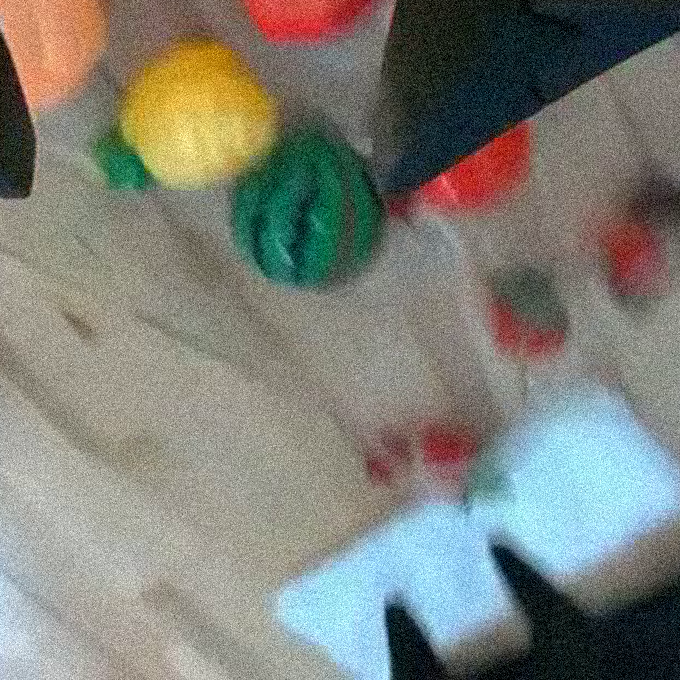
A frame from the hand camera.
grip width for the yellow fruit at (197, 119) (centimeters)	5.0
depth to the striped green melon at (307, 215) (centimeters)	26.2
